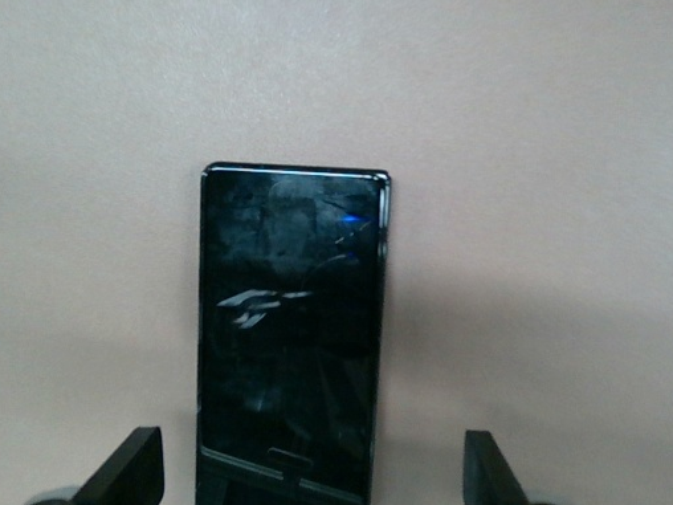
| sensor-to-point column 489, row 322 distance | 8.1in |
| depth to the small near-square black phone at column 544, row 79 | small near-square black phone not found |
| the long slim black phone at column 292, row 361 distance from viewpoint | 7.7in |
